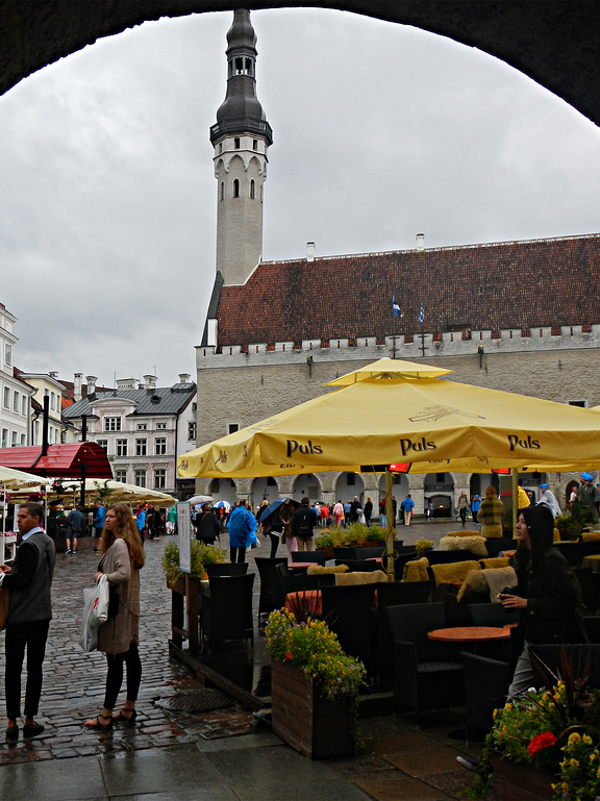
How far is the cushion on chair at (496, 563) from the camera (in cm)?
837.5
